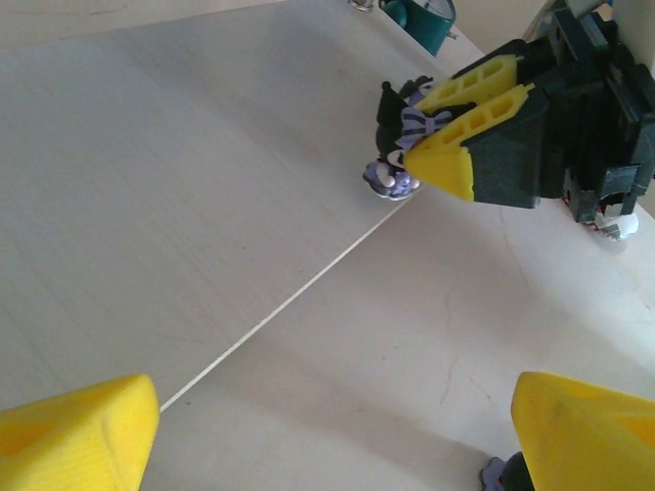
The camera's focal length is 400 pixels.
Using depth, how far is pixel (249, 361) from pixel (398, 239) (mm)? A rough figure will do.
165 mm.
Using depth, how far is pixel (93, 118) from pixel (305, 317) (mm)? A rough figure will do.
170 mm.
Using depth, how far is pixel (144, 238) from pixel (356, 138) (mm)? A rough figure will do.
161 mm.
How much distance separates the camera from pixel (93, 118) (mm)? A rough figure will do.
211 mm.
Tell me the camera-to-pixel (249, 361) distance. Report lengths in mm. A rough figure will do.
242 mm.
